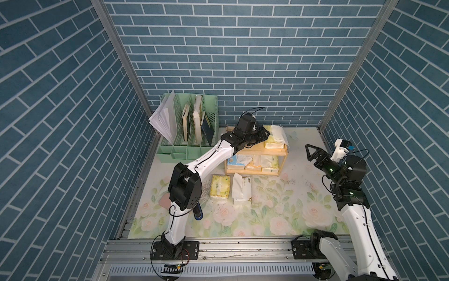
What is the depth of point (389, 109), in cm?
73.3
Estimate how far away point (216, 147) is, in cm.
60.7
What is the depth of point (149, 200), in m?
0.903
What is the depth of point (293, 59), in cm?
90.1
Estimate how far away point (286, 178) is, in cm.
98.8
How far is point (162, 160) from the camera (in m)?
1.053
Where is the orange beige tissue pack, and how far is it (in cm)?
(251, 165), 96.0 cm
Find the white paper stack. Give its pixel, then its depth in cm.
(164, 121), 92.9 cm
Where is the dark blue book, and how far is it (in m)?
(207, 127), 1.107 m
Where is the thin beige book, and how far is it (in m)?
(185, 114), 1.013 m
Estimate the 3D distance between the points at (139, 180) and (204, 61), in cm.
77.8
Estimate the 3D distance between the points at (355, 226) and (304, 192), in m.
0.467
